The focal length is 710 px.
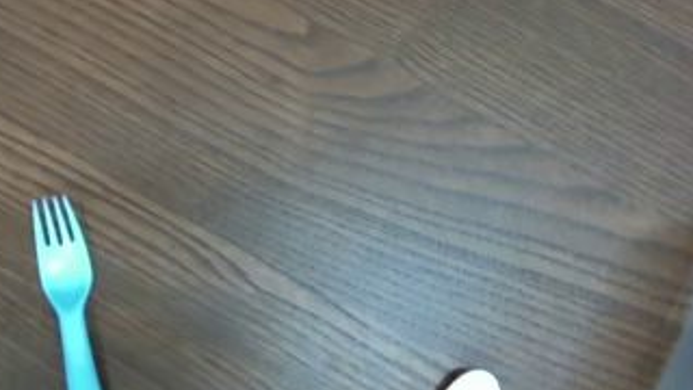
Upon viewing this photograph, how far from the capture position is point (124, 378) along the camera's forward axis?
332mm

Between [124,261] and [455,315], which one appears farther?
[455,315]

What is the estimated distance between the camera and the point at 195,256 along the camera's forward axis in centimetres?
34.7

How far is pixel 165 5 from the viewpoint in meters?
0.363

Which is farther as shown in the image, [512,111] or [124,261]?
[512,111]

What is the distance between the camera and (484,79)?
0.388 metres

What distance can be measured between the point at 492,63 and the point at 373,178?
3.52 inches

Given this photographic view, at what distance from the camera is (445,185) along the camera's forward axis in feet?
1.233

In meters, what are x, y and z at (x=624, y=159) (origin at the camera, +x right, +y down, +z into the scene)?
(0.145, -0.018, 0.396)

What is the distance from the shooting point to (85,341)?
322mm

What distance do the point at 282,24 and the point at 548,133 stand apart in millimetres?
151

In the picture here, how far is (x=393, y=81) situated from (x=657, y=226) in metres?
0.159

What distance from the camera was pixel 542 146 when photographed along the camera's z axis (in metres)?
0.389

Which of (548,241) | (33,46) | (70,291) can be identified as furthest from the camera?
(548,241)

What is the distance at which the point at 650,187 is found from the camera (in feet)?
1.301

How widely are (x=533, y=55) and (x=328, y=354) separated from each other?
0.630 ft

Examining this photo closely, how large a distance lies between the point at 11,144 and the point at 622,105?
0.320 m

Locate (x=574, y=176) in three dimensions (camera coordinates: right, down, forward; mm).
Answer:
(118, -9, 390)

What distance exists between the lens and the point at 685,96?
16.07 inches

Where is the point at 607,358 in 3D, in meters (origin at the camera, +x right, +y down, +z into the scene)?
(0.133, 0.085, 0.379)

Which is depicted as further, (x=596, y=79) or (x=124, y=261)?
(x=596, y=79)

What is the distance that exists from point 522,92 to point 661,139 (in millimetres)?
79

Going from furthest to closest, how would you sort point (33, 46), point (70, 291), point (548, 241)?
1. point (548, 241)
2. point (33, 46)
3. point (70, 291)
